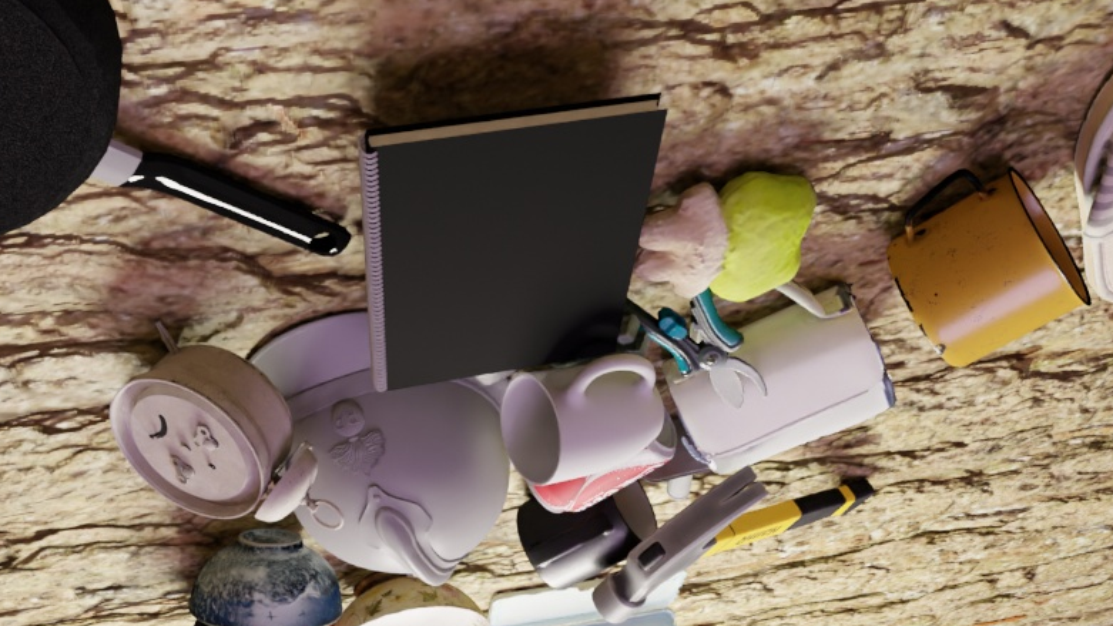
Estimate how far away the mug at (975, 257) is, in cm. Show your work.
Edge pixels: (941, 182), (1021, 338)
Real size ≈ 11.3 cm
Size in the image = sqrt((1021 - 941)^2 + (338 - 182)^2) = 175 px
Focal length ≈ 1310 px
Depth = focal length * real size / size in the image = 1310 * 11.3 / 175 = 84.6 cm
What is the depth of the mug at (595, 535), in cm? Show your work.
Edge pixels: (520, 541), (656, 525)
Real size ≈ 10.9 cm
Size in the image = sqrt((656 - 520)^2 + (541 - 525)^2) = 137 px
Depth = focal length * real size / size in the image = 1310 * 10.9 / 137 = 104.2 cm
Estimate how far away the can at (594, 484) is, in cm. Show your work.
Edge pixels: (540, 505), (677, 436)
Real size ≈ 11.3 cm
Size in the image = sqrt((677 - 540)^2 + (505 - 436)^2) = 153 px
Depth = focal length * real size / size in the image = 1310 * 11.3 / 153 = 96.8 cm
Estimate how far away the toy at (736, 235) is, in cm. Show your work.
Edge pixels: (640, 233), (806, 233)
Real size ≈ 10.0 cm
Size in the image = 806 - 640 = 166 px
Depth = focal length * real size / size in the image = 1310 * 10.0 / 166 = 78.9 cm
